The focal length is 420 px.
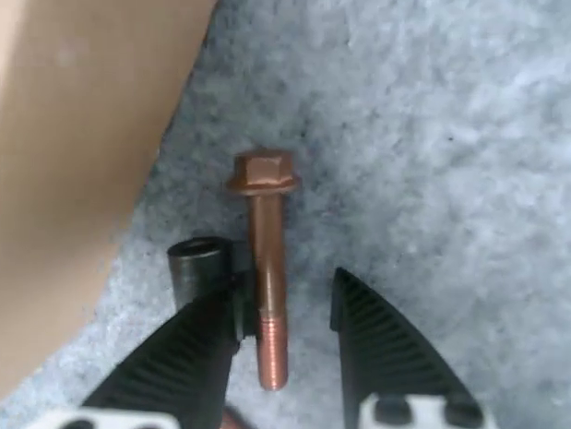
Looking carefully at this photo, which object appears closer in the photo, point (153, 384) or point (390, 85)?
point (153, 384)

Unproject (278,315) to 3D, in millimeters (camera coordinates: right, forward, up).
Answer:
(-2, 116, -28)

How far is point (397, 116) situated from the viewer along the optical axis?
0.372ft

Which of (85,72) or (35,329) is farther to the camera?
(35,329)

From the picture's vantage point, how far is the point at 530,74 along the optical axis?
107 millimetres

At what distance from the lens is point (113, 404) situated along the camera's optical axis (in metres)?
0.079

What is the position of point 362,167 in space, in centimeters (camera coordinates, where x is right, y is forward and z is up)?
(2.2, 11.8, 1.3)

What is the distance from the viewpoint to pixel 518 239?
0.117m

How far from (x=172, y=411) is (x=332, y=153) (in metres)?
0.075

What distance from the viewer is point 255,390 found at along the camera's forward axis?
0.139 m

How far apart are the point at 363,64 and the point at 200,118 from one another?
0.157ft

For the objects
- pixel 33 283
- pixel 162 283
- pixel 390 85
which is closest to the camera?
pixel 33 283

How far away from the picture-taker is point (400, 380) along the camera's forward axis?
8.1cm

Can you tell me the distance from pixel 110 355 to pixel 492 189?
132mm

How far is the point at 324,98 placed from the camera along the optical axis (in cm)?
11.5

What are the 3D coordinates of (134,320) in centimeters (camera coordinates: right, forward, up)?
(-5.1, 13.9, -3.5)

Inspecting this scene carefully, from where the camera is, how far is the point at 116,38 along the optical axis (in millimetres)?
73

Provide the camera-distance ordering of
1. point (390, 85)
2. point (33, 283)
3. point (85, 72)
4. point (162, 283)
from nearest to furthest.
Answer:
point (85, 72) < point (33, 283) < point (390, 85) < point (162, 283)

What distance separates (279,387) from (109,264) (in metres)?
0.066

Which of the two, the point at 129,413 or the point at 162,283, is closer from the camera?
the point at 129,413

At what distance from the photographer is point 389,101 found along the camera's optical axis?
0.113m

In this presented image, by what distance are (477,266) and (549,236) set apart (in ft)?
0.066

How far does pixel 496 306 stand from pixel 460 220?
0.028 m
